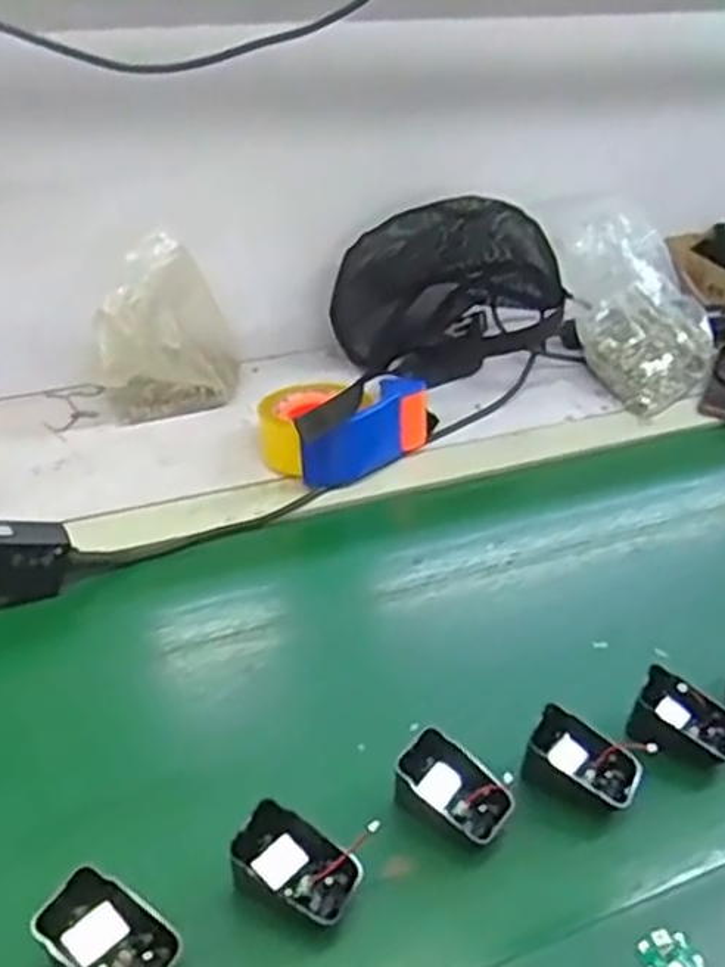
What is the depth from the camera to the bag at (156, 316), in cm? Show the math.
Edge pixels: (161, 232), (161, 418)
Actual size parallel to the image plane ~ 17.9 cm
Apparent size = 418 - 232 = 186 px
Focal length ~ 920 px
Distance = focal length * actual size / apparent size = 920 * 17.9 / 186 = 88.5 cm
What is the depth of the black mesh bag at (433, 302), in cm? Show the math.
Edge pixels: (331, 294), (567, 294)
Actual size parallel to the image plane ~ 25.4 cm
Apparent size = 567 - 331 = 236 px
Distance = focal length * actual size / apparent size = 920 * 25.4 / 236 = 99.0 cm
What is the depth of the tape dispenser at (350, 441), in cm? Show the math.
Edge pixels: (259, 442), (434, 424)
Actual size parallel to the image plane ~ 16.5 cm
Apparent size = sqrt((434 - 259)**2 + (442 - 424)**2) = 176 px
Distance = focal length * actual size / apparent size = 920 * 16.5 / 176 = 86.2 cm
